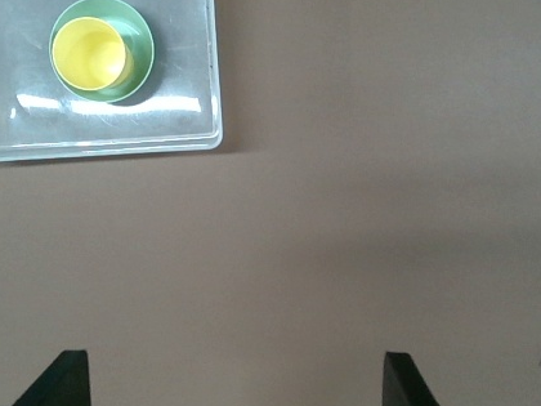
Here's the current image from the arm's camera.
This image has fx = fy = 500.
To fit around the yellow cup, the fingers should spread 8.0 cm.
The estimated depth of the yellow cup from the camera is 55.6 cm.
